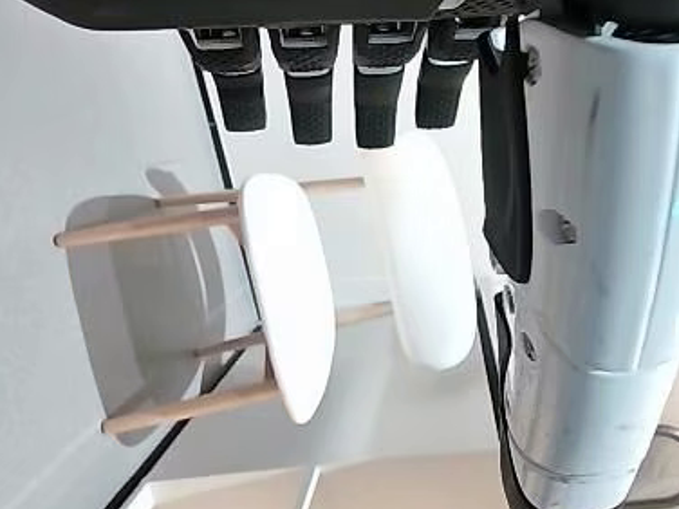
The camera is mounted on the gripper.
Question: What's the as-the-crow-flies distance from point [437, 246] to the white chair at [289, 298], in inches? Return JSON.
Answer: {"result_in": 10.1}

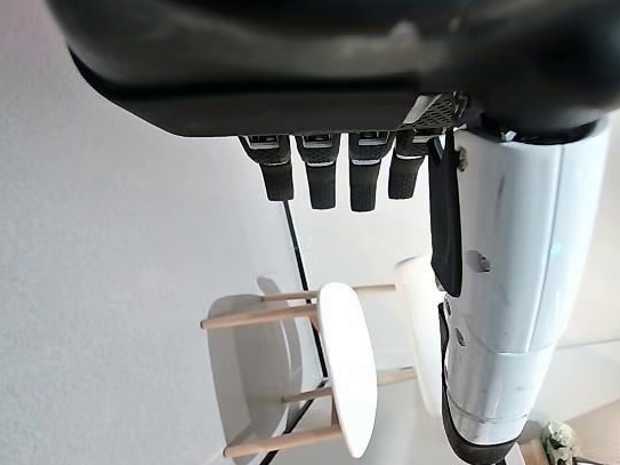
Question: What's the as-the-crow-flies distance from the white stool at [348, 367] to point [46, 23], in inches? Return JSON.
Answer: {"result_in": 35.3}

